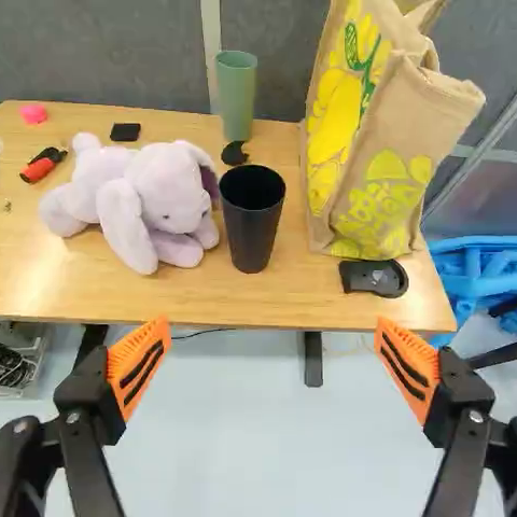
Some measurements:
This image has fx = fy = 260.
<question>The green cup @ <238, 93> less wide than 3.9 cm? Yes or no?</question>
<answer>No.</answer>
<question>I'd like the distance from the camera to the purple plush elephant. [cm]</question>
<answer>32.8</answer>
<question>If you measured straight from the green cup @ <238, 93> to the wooden table with a ruler, what would you get? [cm]</question>
<answer>46.0</answer>
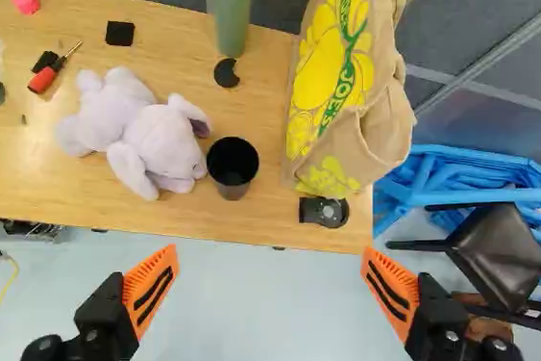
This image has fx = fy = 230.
<question>The black square less wide than 3 cm? Yes or no?</question>
<answer>No.</answer>
<question>I'd like the distance from the camera to the black square. [cm]</question>
<answer>56.0</answer>
<question>If you measured straight from the red screwdriver to the wooden table with a ruler, what would you get? [cm]</question>
<answer>27.8</answer>
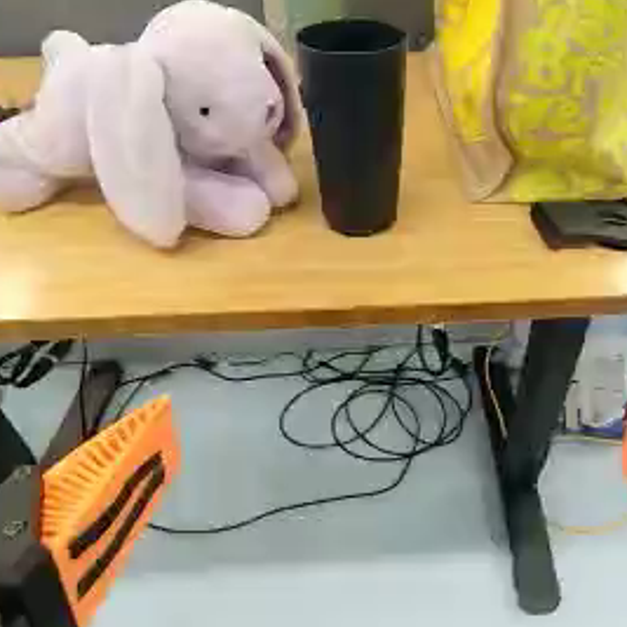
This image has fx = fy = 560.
<question>The black tumbler less wide than 10 cm? Yes or no?</question>
<answer>Yes.</answer>
<question>I'd like the distance from the camera to the wooden table. [cm]</question>
<answer>46.9</answer>
<question>If you measured straight from the black tumbler to the wooden table with a ruler, what would you get? [cm]</question>
<answer>12.3</answer>
